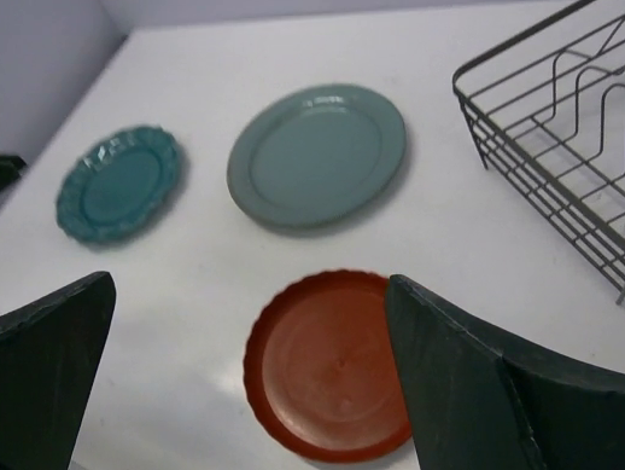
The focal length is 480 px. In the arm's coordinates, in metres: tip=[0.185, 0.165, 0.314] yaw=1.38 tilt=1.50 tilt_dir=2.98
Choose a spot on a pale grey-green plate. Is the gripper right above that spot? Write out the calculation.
Pale grey-green plate: pixel (322, 149)
Spot straight below the gripper: (404, 452)
Offset right in the image: about -0.042 m
Offset up in the image: about 0.337 m
Image right, in the arm's axes = (cos(yaw), sin(yaw)) = (cos(1.38), sin(1.38)) = (0.190, 0.982)
Image up, in the arm's axes = (-sin(yaw), cos(yaw)) = (-0.982, 0.190)
Move = offset right * image right + offset up * image up = -0.042 * (0.190, 0.982) + 0.337 * (-0.982, 0.190) = (-0.339, 0.023) m
Goal = tip + move = (0.185, 0.165) + (-0.339, 0.023) = (-0.154, 0.188) m
Length of the move = sqrt((-0.339)^2 + 0.023^2) = 0.340 m
Lined up (within 0.02 m)? 0.340 >= 0.02, so no
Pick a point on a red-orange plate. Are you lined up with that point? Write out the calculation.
Red-orange plate: pixel (320, 370)
Spot straight below the gripper: (404, 452)
Offset right in the image: about -0.064 m
Offset up in the image: about 0.072 m
Image right, in the arm's axes = (cos(yaw), sin(yaw)) = (cos(1.38), sin(1.38)) = (0.190, 0.982)
Image up, in the arm's axes = (-sin(yaw), cos(yaw)) = (-0.982, 0.190)
Move = offset right * image right + offset up * image up = -0.064 * (0.190, 0.982) + 0.072 * (-0.982, 0.190) = (-0.083, -0.049) m
Goal = tip + move = (0.185, 0.165) + (-0.083, -0.049) = (0.102, 0.116) m
Length of the move = sqrt((-0.083)^2 + (-0.049)^2) = 0.096 m
Lined up (within 0.02 m)? 0.096 >= 0.02, so no
